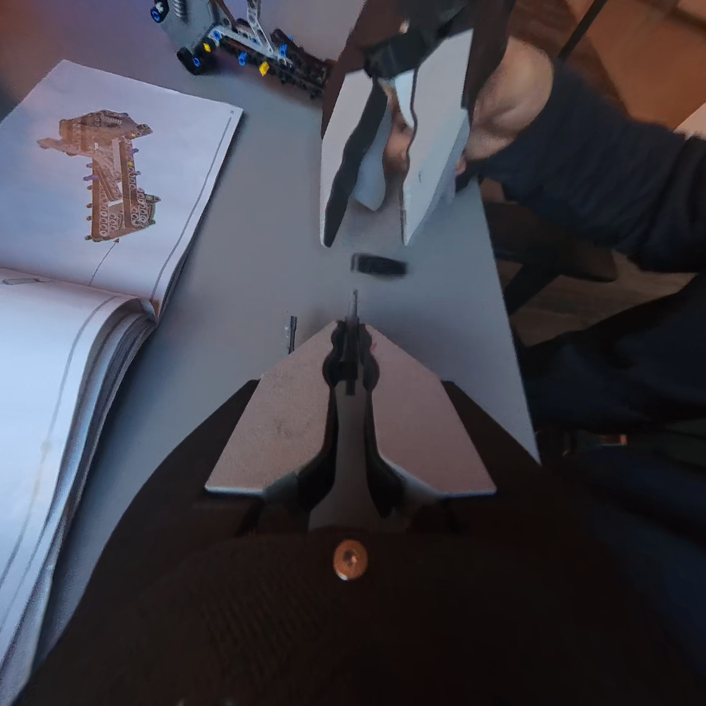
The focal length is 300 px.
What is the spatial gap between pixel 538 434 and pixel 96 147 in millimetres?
404

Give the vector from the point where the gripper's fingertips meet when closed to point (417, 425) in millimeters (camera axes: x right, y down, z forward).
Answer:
(18, 35, -72)

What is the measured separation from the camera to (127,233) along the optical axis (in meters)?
0.17

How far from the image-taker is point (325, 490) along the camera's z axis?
0.08 m

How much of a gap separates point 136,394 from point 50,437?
0.04 metres

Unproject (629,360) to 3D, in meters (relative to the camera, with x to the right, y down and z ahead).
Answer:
(0.220, 0.006, 0.235)

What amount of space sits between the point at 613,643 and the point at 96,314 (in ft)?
0.56

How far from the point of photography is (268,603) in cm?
4.5

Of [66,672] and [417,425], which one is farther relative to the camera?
[417,425]

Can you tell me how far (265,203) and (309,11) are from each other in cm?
30.0

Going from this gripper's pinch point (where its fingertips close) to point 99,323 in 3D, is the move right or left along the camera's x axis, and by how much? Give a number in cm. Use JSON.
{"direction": "left", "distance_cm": 10.0}

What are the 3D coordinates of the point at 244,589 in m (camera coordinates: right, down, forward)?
(-0.017, 0.037, 0.046)

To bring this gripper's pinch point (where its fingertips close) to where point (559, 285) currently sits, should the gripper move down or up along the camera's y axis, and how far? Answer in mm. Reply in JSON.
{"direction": "up", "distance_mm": 302}

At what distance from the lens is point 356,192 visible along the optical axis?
0.19 meters

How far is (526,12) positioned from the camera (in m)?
2.81

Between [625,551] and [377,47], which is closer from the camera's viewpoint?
[377,47]

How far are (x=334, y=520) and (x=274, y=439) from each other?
0.09m

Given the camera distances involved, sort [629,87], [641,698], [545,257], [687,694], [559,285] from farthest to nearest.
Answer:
1. [629,87]
2. [559,285]
3. [545,257]
4. [687,694]
5. [641,698]

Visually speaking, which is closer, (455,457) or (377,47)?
(455,457)

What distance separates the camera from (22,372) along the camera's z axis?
10.9 centimetres

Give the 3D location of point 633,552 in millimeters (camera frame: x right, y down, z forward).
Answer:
(183, 131, 194)

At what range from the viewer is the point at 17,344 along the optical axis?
109 millimetres

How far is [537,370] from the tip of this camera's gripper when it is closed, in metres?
0.24

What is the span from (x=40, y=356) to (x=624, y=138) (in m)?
0.44

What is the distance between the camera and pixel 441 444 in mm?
75

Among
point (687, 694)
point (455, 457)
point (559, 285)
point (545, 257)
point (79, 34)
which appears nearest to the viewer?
point (455, 457)

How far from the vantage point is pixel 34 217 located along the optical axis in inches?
6.41
